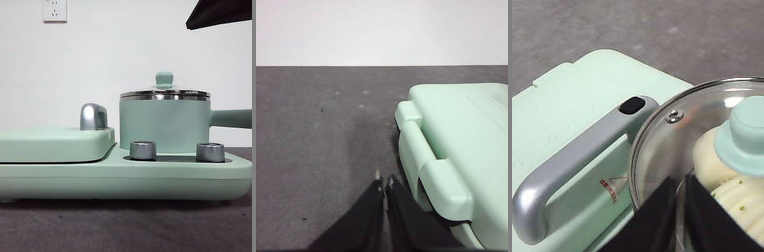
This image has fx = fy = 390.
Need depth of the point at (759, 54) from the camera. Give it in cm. 54.7
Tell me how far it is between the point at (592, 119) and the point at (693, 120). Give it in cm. 11.3
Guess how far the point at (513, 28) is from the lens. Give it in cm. 68.6
